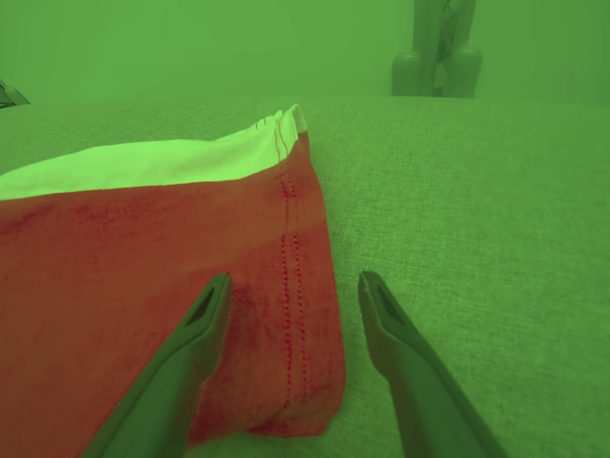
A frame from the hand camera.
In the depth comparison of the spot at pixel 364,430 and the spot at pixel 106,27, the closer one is the spot at pixel 364,430.
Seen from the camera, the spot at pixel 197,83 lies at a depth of 57.2 cm.
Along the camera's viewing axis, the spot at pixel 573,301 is 14.0 cm out.
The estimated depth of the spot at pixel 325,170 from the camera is 20.4 cm.
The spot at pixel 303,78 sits 50.9 cm from the camera.
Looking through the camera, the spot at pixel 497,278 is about 15.0 cm away.
